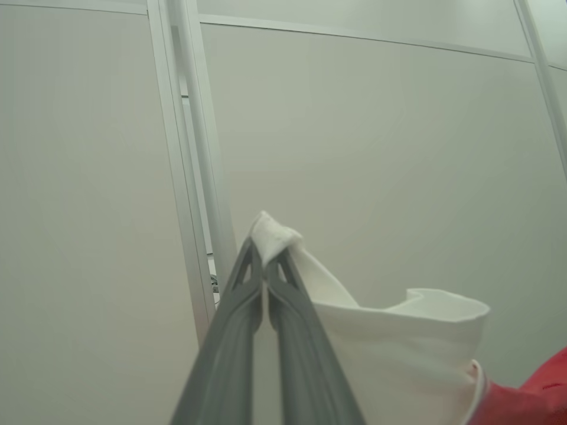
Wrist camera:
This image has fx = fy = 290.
### the depth at the spot at pixel (141, 282)?
0.360 meters

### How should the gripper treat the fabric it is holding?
Keep a firm pinch on the fabric and move slowly so it doesn't slip or snag.

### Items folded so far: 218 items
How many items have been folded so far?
So far, 218 items have been folded.

### Measured from the camera, is the spot at pixel (240, 202) farther than the spot at pixel (299, 66)? True or false?
false

### What distance separates the spot at pixel (82, 163) from the camera?
0.358 meters

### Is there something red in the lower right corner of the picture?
Yes, there is.

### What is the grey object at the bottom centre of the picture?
A two-fingered gripper

### the depth at the metal post at (210, 176)?
0.431 meters

